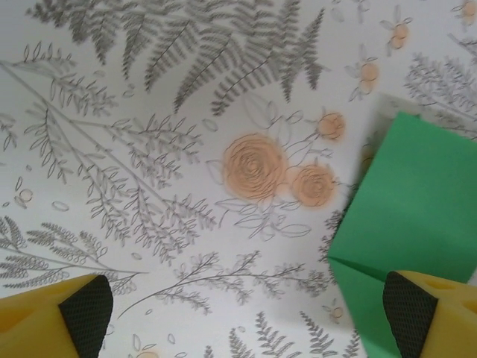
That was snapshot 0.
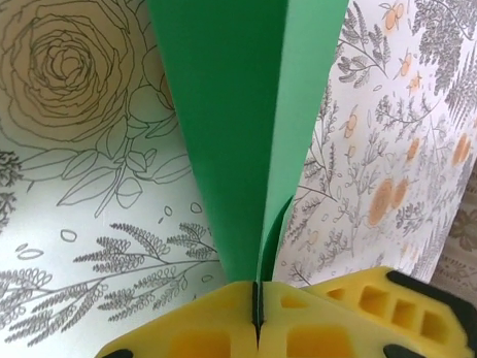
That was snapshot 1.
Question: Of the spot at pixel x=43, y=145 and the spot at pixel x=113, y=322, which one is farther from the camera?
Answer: spot at pixel x=113, y=322

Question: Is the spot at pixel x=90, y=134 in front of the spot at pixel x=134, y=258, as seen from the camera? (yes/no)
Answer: yes

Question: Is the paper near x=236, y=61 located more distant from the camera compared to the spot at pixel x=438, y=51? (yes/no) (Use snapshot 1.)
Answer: no

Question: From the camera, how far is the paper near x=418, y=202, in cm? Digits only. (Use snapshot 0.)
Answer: 19

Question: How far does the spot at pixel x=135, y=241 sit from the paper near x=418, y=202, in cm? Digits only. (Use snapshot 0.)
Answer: 18

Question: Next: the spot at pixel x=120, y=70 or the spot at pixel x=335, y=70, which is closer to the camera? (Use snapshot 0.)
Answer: spot at pixel x=120, y=70

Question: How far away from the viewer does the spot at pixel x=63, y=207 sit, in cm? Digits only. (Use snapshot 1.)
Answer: 11

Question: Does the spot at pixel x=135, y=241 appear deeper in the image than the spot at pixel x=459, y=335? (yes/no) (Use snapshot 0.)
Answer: yes

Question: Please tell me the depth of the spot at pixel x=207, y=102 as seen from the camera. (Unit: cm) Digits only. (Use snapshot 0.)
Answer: 16

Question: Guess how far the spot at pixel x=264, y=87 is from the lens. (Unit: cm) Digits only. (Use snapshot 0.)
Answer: 17

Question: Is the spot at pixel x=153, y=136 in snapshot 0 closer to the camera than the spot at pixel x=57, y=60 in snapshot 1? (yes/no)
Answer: no

